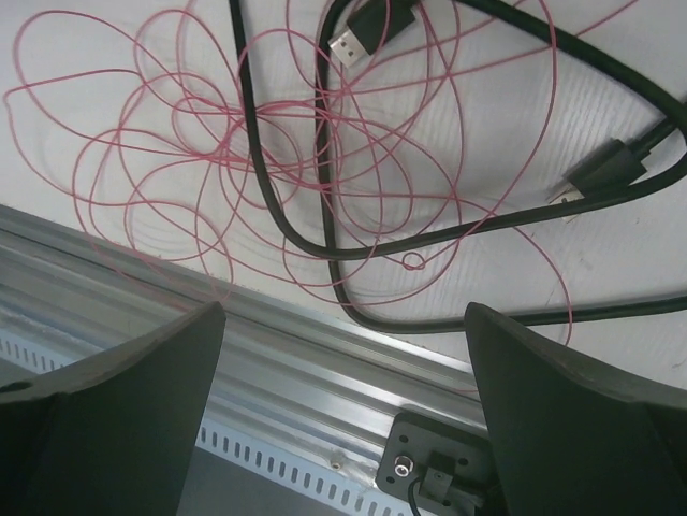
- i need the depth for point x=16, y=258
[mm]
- 356 millimeters
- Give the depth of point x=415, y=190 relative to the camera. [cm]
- 22.8 centimeters
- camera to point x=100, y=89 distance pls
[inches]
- 10.6 inches
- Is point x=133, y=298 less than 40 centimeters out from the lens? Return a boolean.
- true
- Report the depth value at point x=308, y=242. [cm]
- 23.3 centimeters
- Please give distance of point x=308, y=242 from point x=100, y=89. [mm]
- 176 millimeters
